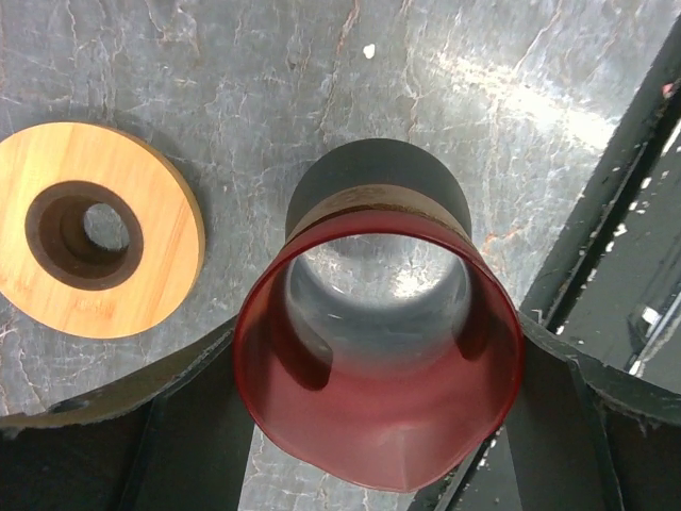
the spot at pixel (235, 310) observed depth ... 299 millimetres
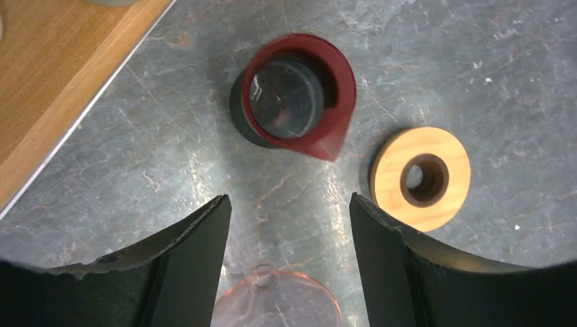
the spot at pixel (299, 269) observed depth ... 341 millimetres
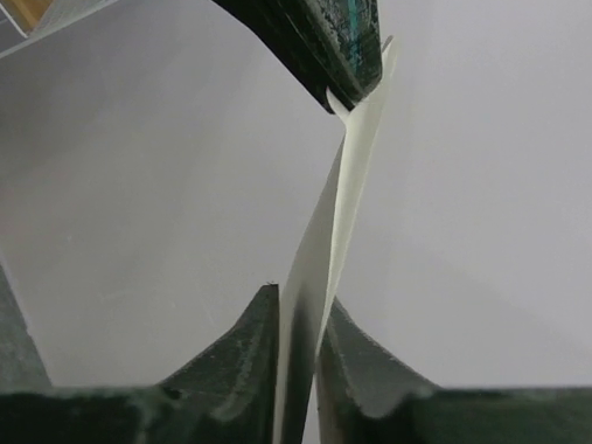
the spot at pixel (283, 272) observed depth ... 663 millimetres
